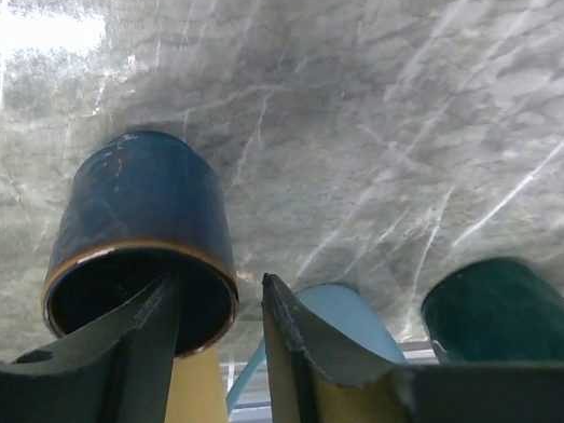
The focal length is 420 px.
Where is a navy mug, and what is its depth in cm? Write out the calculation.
Location: (145, 217)
Opposite edges: (60, 226), (231, 254)
Size in pixels = sqrt((231 - 60)**2 + (254 - 226)**2) = 173 px
True size ~ 5.7 cm
Distance from the camera = focal length * true size / size in pixels = 420 * 5.7 / 173 = 13.8 cm
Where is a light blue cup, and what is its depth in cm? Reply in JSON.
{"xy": [339, 305], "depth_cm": 25.3}
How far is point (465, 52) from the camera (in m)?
0.178
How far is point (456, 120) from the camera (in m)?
0.200
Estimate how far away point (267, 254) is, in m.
0.243
